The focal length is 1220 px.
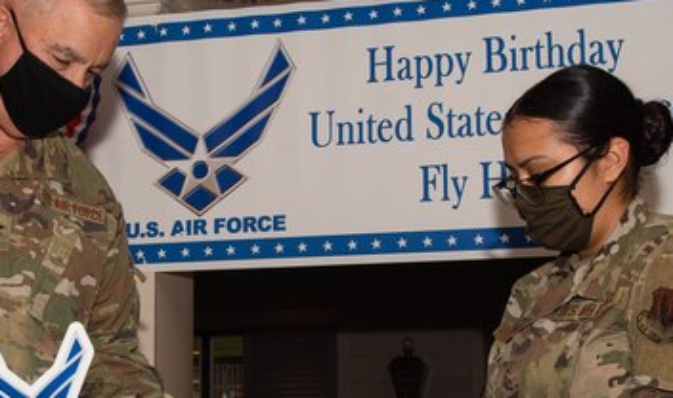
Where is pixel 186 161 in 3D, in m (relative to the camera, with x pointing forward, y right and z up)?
(3.48, -0.43, 0.11)

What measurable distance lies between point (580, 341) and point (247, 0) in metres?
2.04

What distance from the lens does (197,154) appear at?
3484 mm

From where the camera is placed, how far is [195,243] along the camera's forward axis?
11.3 feet

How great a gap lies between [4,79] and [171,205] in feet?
4.45

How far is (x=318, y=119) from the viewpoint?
3.43 meters

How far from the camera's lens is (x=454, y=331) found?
1066cm

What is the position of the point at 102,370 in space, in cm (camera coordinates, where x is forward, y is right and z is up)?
(212, -41, -30)

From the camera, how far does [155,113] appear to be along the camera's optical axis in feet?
11.6

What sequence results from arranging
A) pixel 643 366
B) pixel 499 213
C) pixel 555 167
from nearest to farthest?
1. pixel 643 366
2. pixel 555 167
3. pixel 499 213

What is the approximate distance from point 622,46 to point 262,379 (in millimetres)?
7987

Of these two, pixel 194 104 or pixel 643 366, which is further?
pixel 194 104

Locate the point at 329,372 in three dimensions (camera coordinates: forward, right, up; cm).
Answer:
(1084, -6, -155)

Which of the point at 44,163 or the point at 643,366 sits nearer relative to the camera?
the point at 643,366

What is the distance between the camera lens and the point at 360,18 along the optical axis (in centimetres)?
348

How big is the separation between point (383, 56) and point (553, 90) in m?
1.33

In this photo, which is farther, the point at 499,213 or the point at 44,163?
the point at 499,213

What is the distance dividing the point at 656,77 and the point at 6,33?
176 cm

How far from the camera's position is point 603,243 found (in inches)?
84.6

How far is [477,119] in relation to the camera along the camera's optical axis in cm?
332

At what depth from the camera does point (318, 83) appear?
11.3 ft

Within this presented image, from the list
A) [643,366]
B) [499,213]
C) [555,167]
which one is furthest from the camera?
[499,213]

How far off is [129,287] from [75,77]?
1.35 ft
